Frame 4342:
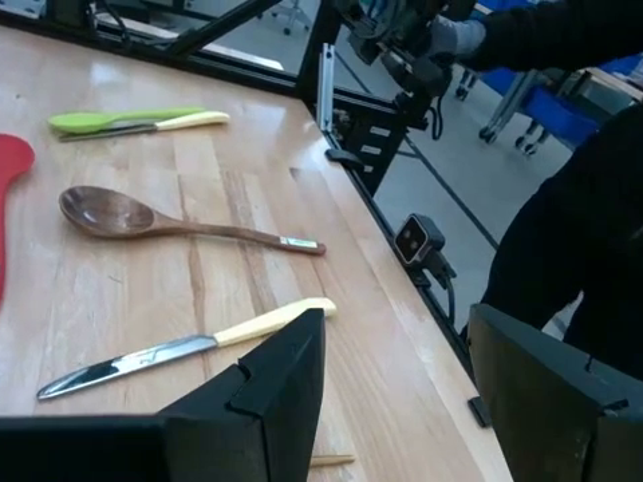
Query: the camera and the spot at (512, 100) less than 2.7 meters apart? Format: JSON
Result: {"result": false}
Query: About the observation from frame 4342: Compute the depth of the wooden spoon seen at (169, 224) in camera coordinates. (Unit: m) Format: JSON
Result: {"result_m": 0.391}
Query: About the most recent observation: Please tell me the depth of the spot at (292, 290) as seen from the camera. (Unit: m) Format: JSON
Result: {"result_m": 0.391}
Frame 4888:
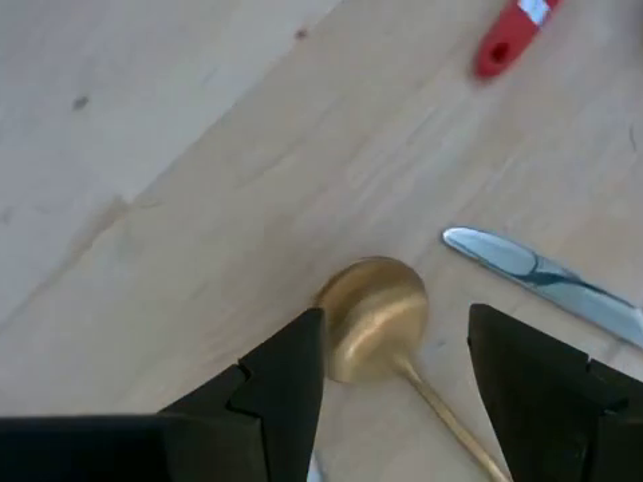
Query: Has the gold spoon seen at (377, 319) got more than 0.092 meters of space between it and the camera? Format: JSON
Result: {"result": true}
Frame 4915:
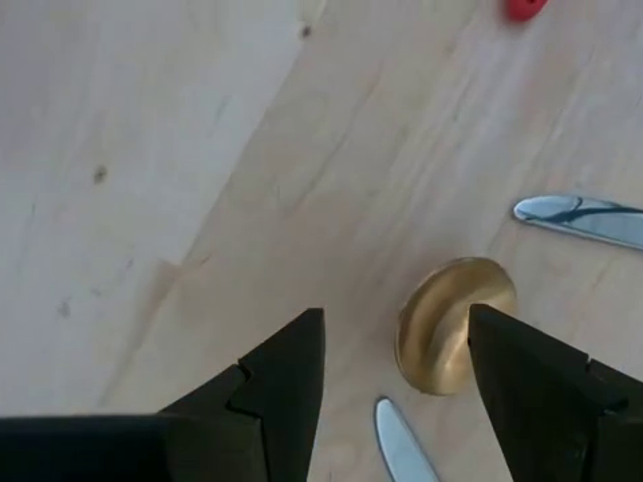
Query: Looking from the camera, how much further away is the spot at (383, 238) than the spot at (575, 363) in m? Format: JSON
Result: {"result_m": 0.086}
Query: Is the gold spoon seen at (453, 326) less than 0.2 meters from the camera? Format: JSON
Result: {"result": true}
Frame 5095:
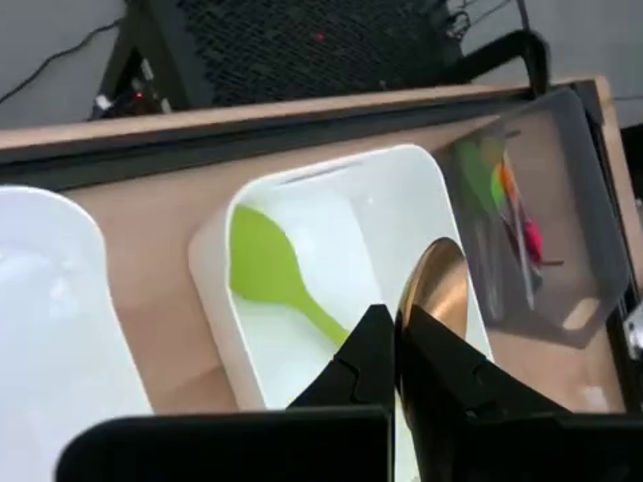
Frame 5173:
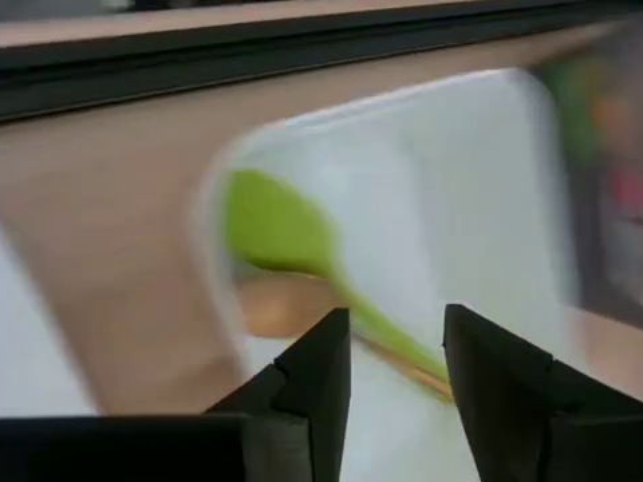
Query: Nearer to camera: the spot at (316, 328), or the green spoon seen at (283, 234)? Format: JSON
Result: {"result": "spot at (316, 328)"}
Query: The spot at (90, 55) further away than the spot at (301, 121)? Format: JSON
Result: {"result": false}
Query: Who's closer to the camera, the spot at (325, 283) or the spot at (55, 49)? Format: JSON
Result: {"result": "spot at (55, 49)"}
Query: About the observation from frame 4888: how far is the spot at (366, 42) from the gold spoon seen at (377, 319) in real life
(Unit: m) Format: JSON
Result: {"result_m": 0.110}
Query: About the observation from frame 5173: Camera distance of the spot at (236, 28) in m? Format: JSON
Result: {"result_m": 0.174}
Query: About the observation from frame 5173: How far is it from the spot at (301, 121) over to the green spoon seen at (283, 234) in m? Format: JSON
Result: {"result_m": 0.056}
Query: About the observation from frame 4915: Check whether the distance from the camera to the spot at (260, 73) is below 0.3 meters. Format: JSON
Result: {"result": true}
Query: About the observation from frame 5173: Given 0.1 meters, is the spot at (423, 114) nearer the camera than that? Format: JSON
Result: {"result": false}
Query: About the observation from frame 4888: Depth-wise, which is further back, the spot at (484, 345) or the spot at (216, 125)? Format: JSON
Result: {"result": "spot at (216, 125)"}
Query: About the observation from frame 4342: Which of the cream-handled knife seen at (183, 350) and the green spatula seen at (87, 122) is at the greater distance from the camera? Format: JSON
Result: {"result": "green spatula"}
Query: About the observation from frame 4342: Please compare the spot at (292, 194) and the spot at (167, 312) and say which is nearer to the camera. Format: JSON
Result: {"result": "spot at (167, 312)"}
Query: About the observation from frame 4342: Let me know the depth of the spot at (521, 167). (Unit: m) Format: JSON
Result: {"result_m": 3.724}
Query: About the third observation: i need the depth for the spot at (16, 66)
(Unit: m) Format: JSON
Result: {"result_m": 0.147}
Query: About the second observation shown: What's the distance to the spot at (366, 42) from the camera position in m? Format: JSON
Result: {"result_m": 0.174}
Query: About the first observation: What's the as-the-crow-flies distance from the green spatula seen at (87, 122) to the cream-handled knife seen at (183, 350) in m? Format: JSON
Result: {"result_m": 0.289}
